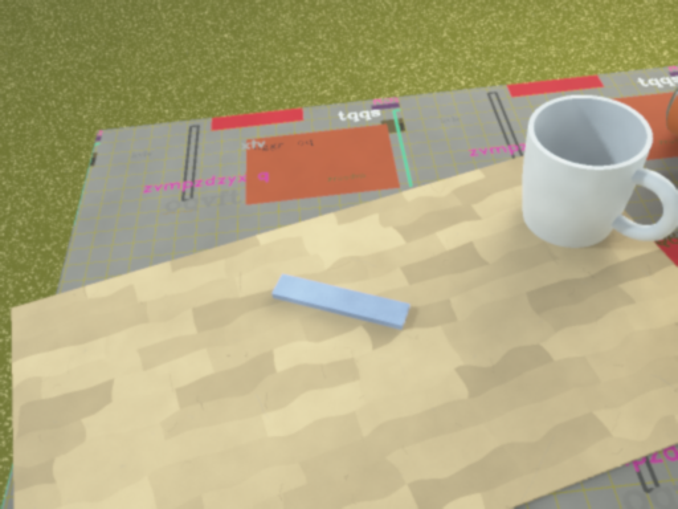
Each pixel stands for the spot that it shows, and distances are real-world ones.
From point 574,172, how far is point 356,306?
6 in.
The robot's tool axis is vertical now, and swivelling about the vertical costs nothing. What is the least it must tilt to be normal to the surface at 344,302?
1°.
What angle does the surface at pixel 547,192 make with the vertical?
3°.
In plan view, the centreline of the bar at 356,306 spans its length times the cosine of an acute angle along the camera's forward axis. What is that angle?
65°.
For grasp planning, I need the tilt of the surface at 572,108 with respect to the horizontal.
89°.
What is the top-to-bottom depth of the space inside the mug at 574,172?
3 in.
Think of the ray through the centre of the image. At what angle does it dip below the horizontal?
48°.
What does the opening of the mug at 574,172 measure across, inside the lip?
3 in.
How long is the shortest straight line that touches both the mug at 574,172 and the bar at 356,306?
4 in.
